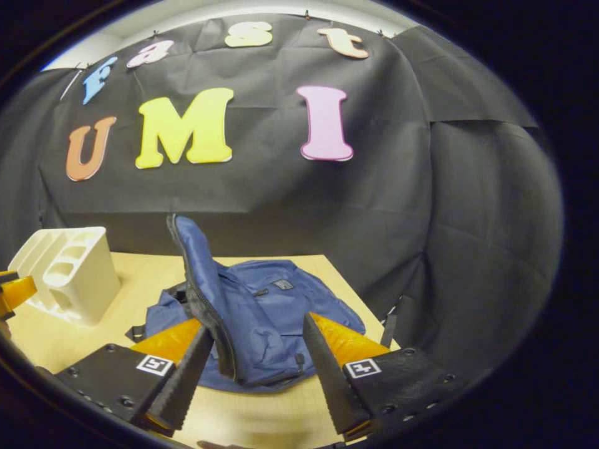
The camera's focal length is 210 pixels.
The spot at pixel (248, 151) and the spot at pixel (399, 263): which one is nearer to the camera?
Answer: The spot at pixel (248, 151).
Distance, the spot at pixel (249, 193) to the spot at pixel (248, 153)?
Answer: 14.0 cm.
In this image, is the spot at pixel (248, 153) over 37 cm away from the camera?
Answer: Yes.
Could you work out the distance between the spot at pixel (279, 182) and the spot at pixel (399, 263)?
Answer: 56.7 cm.
